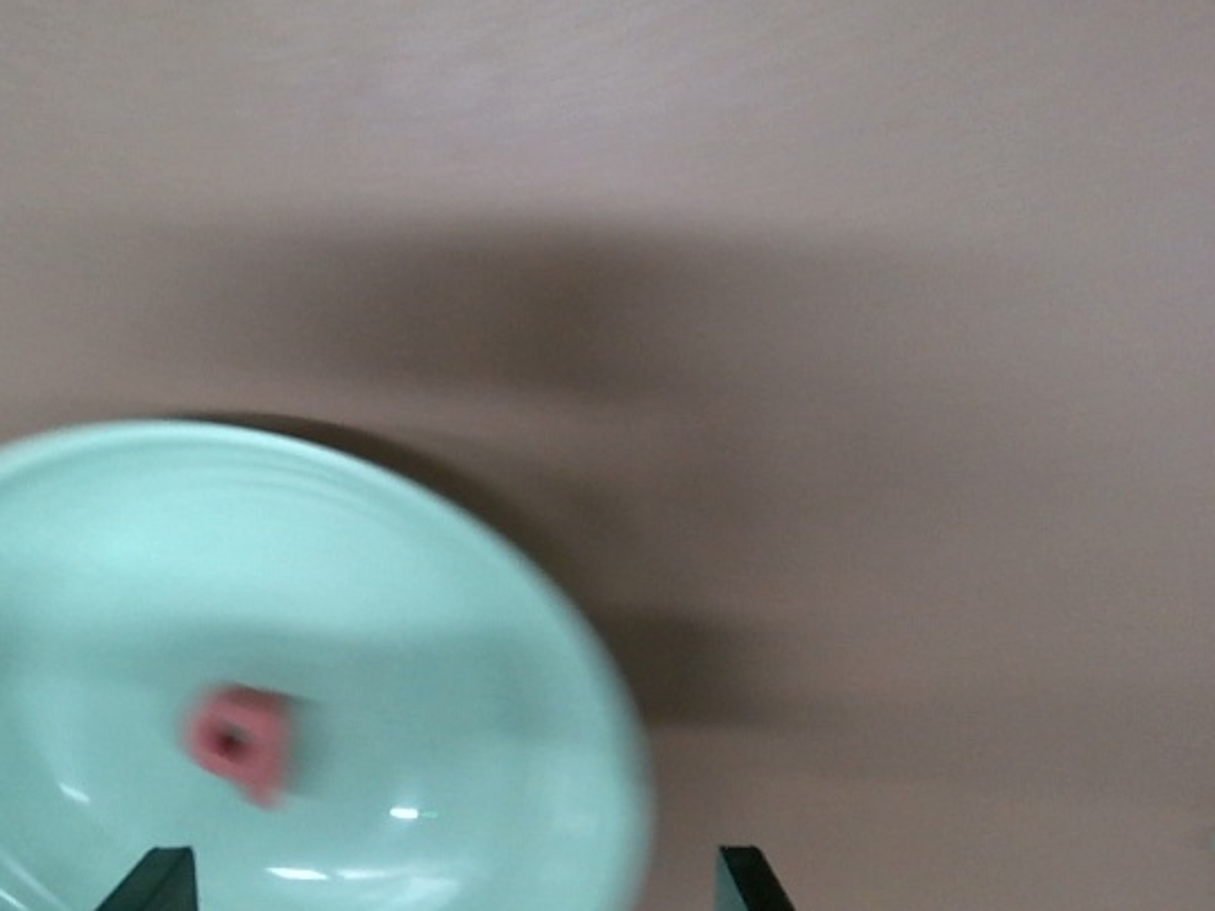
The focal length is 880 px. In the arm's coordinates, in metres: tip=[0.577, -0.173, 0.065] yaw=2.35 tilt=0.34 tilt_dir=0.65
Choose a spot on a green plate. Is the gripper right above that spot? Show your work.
Green plate: pixel (32, 631)
Spot straight below the gripper: (482, 685)
Error right in the picture: about -0.112 m
Error up in the picture: about 0.015 m
Picture right, in the arm's axes = (cos(yaw), sin(yaw)) = (cos(2.35), sin(2.35)) = (-0.703, 0.711)
Picture up, in the arm's axes = (-sin(yaw), cos(yaw)) = (-0.711, -0.703)
Move = error right * picture right + error up * picture up = -0.112 * (-0.703, 0.711) + 0.015 * (-0.711, -0.703) = (0.068, -0.090) m
New position = tip + move = (0.577, -0.173) + (0.068, -0.090) = (0.645, -0.263) m
Distance to move = sqrt(0.068^2 + (-0.090)^2) = 0.113 m
Lined up (within 0.02 m)? 0.113 >= 0.02, so no
